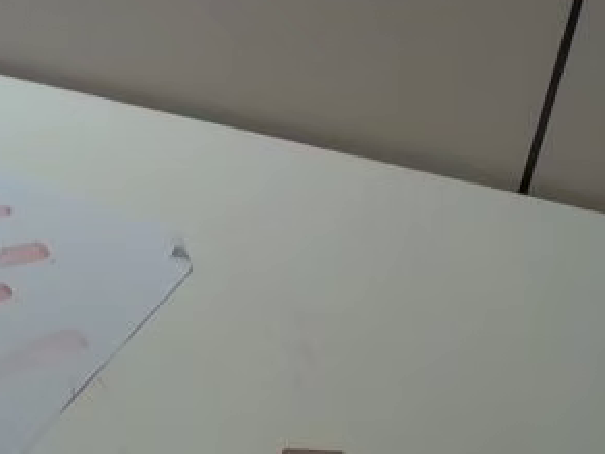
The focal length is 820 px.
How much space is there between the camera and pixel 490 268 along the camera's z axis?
1.199 ft

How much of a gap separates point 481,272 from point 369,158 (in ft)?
0.362

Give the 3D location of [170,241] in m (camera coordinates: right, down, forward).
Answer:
(-0.057, 0.007, 0.359)

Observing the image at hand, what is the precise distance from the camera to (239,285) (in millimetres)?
343

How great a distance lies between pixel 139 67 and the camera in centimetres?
45.4

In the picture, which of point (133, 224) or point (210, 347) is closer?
point (210, 347)

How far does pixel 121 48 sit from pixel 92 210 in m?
0.120

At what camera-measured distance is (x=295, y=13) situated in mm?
415

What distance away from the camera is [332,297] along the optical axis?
0.342m

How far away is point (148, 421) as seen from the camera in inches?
11.19

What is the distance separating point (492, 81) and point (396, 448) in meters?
0.204

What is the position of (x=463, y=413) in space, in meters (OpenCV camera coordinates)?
(0.060, 0.070, 0.299)

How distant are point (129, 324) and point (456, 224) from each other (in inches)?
6.40

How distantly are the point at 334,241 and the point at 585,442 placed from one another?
139 millimetres

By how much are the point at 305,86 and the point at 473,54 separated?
0.089 m

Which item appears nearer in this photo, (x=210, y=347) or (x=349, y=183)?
(x=210, y=347)

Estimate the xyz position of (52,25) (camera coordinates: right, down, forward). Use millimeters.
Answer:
(-135, -108, 454)

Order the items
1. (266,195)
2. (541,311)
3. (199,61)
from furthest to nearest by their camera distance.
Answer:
1. (199,61)
2. (266,195)
3. (541,311)

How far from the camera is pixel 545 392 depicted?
311 mm

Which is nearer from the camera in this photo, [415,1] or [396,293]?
[396,293]

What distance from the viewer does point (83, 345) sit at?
12.17 inches

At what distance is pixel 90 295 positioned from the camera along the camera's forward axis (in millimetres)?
329

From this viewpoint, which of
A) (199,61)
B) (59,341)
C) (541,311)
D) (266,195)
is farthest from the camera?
(199,61)
